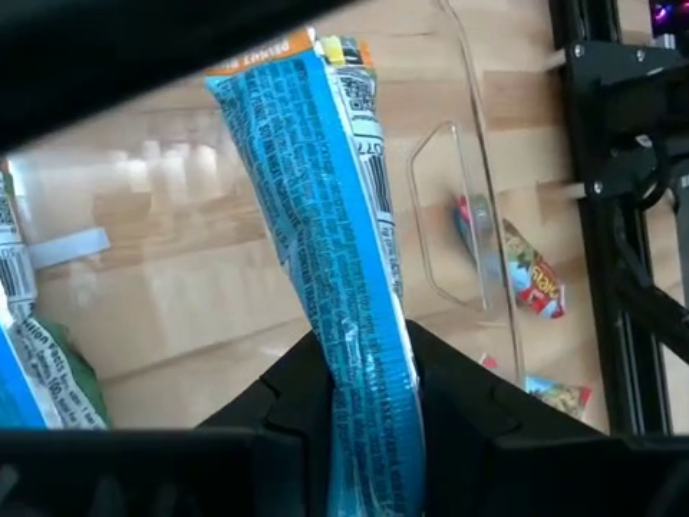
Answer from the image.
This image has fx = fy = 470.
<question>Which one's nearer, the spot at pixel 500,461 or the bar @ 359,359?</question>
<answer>The spot at pixel 500,461.</answer>
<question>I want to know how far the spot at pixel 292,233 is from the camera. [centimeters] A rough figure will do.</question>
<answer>Approximately 8cm.</answer>
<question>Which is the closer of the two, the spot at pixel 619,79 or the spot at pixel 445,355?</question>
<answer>The spot at pixel 445,355.</answer>
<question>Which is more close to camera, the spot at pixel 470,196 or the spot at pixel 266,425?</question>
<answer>The spot at pixel 266,425.</answer>
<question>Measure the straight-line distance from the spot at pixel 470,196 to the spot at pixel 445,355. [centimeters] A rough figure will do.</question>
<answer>Approximately 26cm.</answer>
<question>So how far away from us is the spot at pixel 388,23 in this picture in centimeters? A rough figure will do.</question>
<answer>Approximately 29cm.</answer>
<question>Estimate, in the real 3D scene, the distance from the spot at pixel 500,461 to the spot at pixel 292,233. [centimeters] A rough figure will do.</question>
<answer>Approximately 5cm.</answer>
